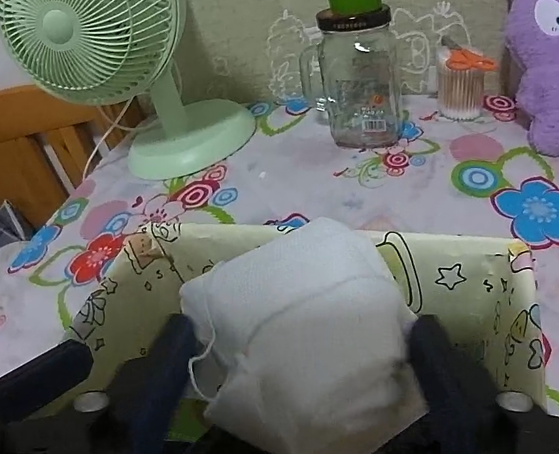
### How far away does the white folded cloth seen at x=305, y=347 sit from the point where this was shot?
11.4 cm

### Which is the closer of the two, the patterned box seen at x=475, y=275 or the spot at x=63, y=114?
the patterned box seen at x=475, y=275

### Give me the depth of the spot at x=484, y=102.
43.6 cm

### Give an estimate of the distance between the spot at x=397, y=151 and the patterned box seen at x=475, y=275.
25.1 cm

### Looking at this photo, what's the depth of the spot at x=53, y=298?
33.2 cm

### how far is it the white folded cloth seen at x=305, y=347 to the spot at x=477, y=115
40.1 cm

